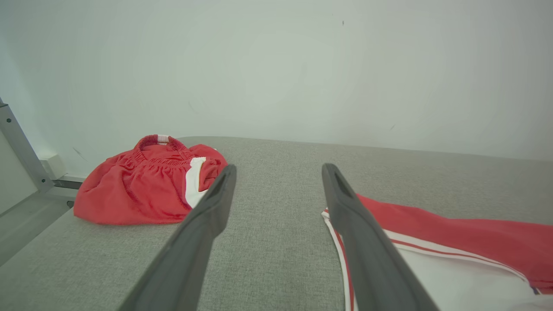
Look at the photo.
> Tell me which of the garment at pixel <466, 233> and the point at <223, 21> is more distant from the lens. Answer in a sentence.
The point at <223, 21> is deeper.
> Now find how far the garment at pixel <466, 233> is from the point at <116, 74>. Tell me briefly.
Around 32.5 inches, point to point.
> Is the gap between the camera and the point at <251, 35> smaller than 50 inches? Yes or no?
Yes.
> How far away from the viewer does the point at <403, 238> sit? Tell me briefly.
Approximately 8.9 inches.
